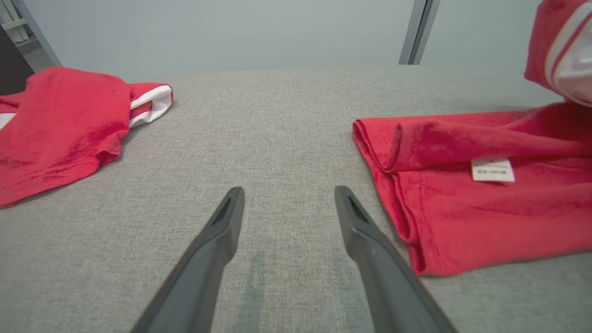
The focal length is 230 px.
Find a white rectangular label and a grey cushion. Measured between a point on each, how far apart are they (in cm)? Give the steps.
White rectangular label: pixel (492, 169), depth ≈ 15.6 cm
Grey cushion: pixel (253, 130), depth ≈ 22.3 cm
Offset in the image plane ≈ 18.5 cm
Depth offset = 22.3 - 15.6 = 6.7 cm
Total distance = sqrt(offset in the image plane^2 + depth offset^2) = sqrt(18.5^2 + 6.7^2) = 19.7 cm
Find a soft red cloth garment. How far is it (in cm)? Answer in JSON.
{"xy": [66, 120], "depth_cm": 19.9}
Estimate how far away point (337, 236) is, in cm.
14.3
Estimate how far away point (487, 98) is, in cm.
25.8
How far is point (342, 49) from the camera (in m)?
0.614
